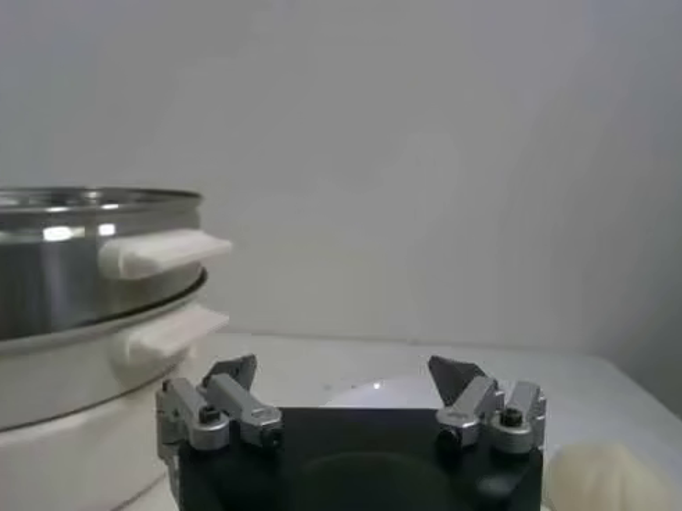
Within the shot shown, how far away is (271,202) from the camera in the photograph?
635 mm

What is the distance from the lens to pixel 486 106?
1.954 feet

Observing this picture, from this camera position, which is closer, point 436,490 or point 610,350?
point 436,490

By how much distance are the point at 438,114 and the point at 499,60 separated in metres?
0.099

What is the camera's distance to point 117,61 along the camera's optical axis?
0.618 metres

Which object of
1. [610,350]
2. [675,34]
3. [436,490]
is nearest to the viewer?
[436,490]

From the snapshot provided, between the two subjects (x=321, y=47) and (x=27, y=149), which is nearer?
(x=321, y=47)

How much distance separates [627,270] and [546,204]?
141 mm

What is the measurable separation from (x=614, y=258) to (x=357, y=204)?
1.159 feet

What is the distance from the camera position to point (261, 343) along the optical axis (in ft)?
2.185

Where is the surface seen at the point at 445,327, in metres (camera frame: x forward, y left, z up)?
(0.659, -0.149, -0.103)

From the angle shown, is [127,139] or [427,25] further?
[127,139]

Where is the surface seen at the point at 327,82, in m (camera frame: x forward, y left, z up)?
(0.597, 0.019, 0.227)

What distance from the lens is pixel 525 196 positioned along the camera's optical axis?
61.6 cm

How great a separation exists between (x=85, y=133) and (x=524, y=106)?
1.997 ft

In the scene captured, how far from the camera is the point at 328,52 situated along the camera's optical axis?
23.18 inches

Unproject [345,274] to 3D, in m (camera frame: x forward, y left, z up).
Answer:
(0.653, -0.005, -0.027)

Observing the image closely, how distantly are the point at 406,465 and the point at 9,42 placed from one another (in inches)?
31.16

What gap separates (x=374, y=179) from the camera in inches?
24.36

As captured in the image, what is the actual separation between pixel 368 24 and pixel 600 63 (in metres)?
0.293

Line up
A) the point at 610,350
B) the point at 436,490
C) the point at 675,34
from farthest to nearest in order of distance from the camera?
the point at 610,350 → the point at 675,34 → the point at 436,490

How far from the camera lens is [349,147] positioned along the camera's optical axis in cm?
61.1

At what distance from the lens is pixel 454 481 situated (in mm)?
130
